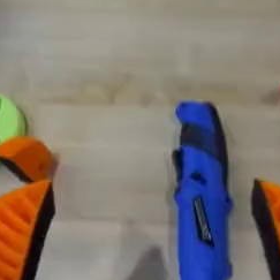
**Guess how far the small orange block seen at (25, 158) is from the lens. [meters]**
0.393

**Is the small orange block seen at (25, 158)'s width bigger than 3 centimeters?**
Yes.

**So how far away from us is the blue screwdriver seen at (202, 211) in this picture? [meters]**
0.387

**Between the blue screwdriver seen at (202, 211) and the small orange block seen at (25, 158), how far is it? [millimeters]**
171

